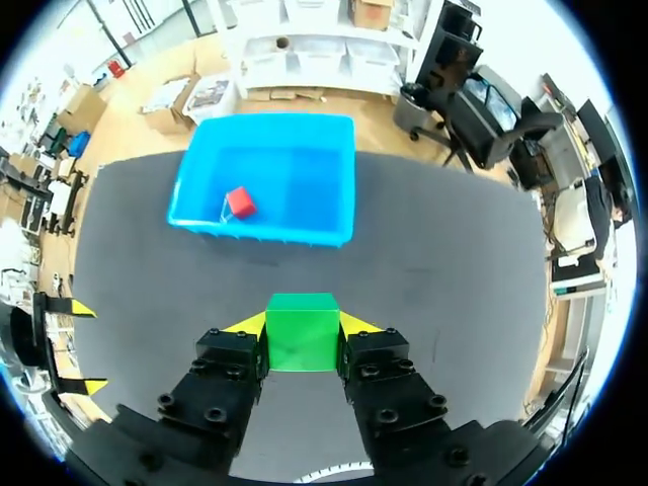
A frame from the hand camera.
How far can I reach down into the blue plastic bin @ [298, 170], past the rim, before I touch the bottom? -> about 0.071 meters
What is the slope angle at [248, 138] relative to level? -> about 85°
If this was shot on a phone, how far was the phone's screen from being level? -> about 12°
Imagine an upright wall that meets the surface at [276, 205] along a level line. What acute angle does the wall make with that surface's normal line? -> about 1°
